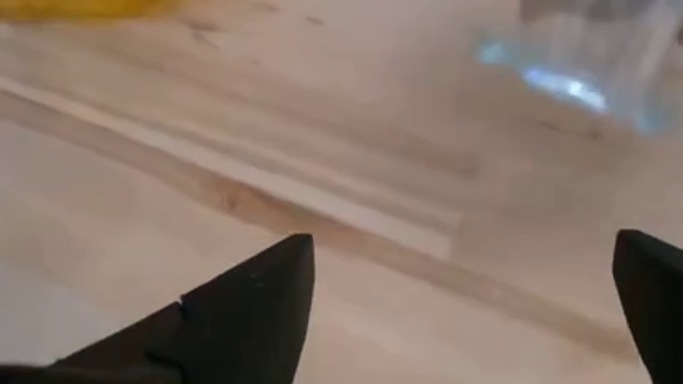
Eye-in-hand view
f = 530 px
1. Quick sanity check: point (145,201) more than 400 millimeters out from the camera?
no
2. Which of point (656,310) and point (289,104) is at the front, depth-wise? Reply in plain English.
Of point (656,310) and point (289,104), the lower depth value goes to point (656,310).
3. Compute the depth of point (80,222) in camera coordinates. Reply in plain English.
The camera is separated from point (80,222) by 243 millimeters.
